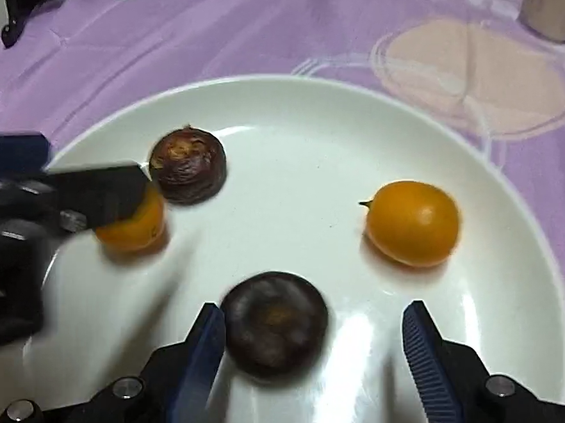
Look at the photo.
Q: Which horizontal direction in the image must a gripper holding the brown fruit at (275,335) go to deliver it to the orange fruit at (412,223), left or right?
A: right
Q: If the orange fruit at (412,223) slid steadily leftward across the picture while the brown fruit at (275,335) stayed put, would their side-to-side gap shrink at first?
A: yes
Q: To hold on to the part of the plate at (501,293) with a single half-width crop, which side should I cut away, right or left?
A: left
